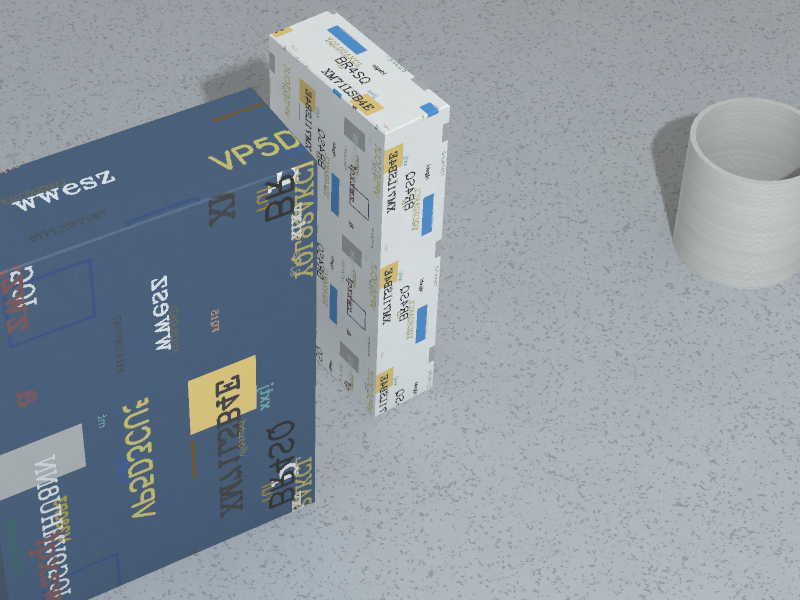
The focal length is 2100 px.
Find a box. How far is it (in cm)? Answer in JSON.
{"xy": [368, 203], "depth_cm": 100.5}
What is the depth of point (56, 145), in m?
1.249
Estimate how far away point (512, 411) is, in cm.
110.2
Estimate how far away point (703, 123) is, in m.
1.172
